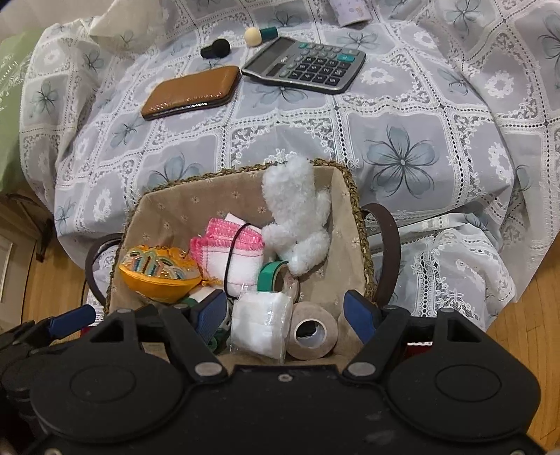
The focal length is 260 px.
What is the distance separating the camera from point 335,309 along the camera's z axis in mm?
224

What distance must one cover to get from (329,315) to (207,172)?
0.184 metres

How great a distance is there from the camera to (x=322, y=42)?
0.340m

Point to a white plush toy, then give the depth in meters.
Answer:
(298,214), 0.231 meters

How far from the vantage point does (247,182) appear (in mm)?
248

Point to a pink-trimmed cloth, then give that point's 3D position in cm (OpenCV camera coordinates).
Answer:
(242, 245), at (-4.3, 1.4, 24.6)

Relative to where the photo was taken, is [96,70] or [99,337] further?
[96,70]

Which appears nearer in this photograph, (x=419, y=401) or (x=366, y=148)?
(x=419, y=401)

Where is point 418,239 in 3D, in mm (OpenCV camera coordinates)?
(132, 9, 242)

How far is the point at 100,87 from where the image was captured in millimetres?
431

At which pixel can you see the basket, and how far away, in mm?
[354,196], 213 mm

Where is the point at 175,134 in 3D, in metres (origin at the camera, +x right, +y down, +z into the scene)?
(-0.140, -0.120, 0.292)

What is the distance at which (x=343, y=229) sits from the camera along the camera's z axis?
22.4 centimetres

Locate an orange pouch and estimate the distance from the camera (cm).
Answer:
[158,277], 19.7 cm

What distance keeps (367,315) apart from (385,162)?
0.562ft

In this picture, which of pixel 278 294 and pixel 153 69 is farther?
pixel 153 69

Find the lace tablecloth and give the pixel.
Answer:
(403,116)

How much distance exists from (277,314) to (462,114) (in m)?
0.276

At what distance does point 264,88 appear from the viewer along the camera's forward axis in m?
0.301

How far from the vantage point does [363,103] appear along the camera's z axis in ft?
0.819

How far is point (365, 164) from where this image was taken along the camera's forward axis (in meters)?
0.231

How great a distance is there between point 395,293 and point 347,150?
141 millimetres
